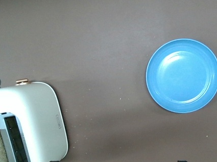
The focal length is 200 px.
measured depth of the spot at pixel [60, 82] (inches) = 22.8
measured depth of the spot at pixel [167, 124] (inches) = 21.3
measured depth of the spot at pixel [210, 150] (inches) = 20.8
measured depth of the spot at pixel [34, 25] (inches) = 22.9
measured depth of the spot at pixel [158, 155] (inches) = 21.6
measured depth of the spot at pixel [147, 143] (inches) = 21.7
